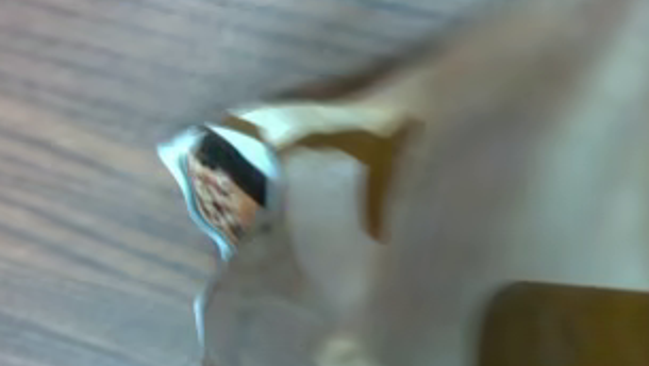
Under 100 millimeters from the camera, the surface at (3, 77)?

Nope

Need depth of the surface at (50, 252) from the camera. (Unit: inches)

Around 9 inches

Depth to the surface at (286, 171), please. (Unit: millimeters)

Around 225 millimeters

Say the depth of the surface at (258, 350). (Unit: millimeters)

Around 232 millimeters

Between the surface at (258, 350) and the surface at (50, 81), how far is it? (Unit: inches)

Around 4 inches

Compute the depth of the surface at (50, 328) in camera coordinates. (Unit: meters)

Around 0.24 meters

